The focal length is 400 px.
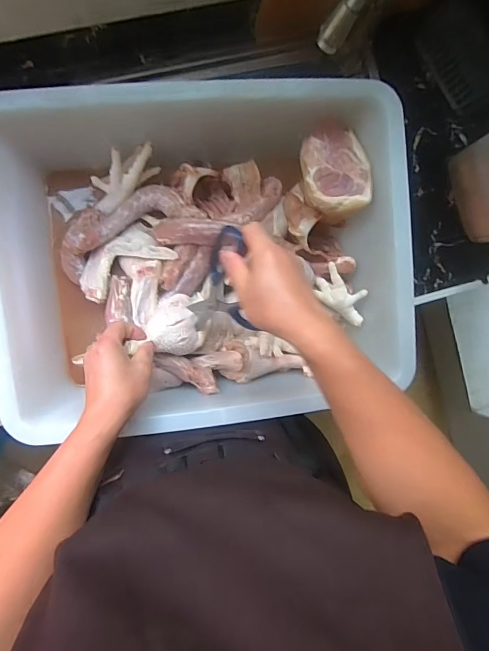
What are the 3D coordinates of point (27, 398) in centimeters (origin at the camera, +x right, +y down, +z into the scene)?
(-26.4, 8.9, 46.8)

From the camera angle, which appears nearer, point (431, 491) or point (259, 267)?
point (431, 491)

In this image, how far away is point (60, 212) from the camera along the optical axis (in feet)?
1.627

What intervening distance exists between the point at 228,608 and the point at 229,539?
0.043 m

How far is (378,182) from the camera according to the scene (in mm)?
511

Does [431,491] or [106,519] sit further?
[431,491]

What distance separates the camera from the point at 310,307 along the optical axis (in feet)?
1.195

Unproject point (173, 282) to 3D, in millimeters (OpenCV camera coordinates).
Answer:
(-98, -59, 543)

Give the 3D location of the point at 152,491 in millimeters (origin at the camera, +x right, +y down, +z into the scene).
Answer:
(-73, 131, 305)

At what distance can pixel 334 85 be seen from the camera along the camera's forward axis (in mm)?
507

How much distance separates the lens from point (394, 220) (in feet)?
1.629

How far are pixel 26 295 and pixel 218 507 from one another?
1.170ft

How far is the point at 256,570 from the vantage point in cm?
23.2

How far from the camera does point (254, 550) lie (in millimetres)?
244

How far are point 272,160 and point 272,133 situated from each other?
0.113 feet

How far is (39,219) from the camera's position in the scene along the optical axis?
0.478 m

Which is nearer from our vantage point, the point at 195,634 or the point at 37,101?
the point at 195,634

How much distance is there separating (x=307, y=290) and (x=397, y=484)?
0.183 metres

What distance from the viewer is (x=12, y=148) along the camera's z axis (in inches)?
16.98

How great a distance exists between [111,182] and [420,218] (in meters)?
0.483

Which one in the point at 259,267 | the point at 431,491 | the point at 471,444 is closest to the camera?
the point at 431,491

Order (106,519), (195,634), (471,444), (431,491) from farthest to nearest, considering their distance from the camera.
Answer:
1. (471,444)
2. (431,491)
3. (106,519)
4. (195,634)

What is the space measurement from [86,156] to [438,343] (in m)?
1.284
